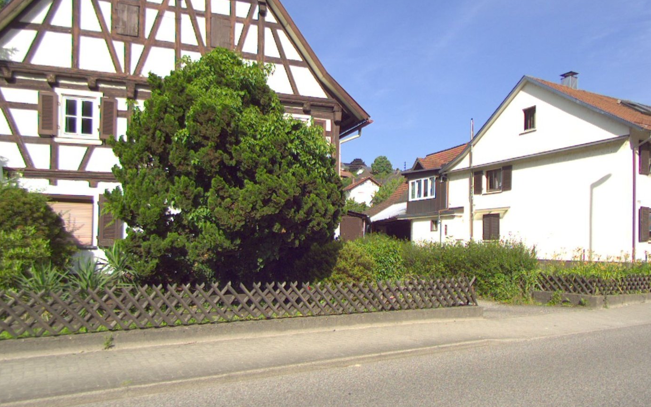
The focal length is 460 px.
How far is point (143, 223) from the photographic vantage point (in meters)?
7.27

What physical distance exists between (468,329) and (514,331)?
0.83m

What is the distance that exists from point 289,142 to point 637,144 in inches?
683

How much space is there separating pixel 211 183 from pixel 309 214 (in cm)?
160

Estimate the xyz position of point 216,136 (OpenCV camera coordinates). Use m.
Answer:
(-1.67, -0.97, 7.09)

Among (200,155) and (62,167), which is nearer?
(200,155)

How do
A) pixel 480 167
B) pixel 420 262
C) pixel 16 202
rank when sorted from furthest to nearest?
pixel 480 167, pixel 420 262, pixel 16 202

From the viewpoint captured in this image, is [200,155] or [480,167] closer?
[200,155]

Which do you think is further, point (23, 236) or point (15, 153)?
point (15, 153)

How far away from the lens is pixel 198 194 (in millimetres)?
7746

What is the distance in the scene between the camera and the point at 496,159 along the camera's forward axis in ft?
78.5

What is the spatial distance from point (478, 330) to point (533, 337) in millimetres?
884

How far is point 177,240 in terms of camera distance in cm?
746

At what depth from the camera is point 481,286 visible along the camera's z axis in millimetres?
13810

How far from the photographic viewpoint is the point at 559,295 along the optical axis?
11741 mm

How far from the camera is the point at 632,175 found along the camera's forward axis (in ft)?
62.1

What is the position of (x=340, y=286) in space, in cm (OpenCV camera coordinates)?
(28, 153, 883)

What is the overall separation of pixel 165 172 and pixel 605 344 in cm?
753

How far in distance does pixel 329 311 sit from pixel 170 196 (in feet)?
9.97

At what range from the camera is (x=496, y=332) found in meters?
7.22

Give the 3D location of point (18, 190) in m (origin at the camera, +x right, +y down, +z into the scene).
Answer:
(-6.01, -0.24, 8.88)

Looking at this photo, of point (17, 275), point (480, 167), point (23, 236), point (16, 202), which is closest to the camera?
point (17, 275)

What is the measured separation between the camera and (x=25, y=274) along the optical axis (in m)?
7.35
